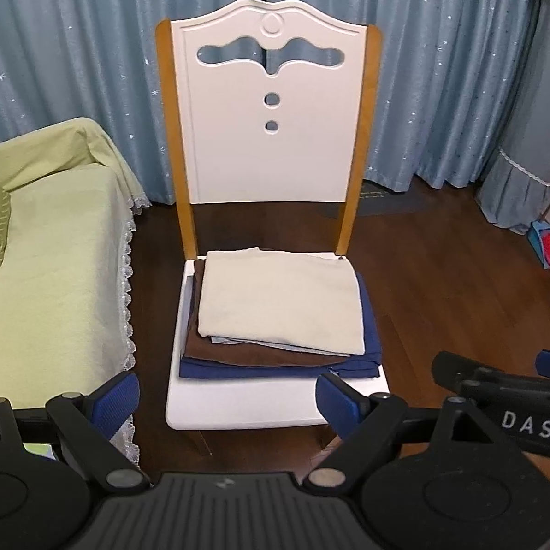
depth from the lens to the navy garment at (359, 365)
Looks like 55cm.
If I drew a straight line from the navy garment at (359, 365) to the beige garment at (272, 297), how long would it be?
That's roughly 19cm.
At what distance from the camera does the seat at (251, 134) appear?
57cm.
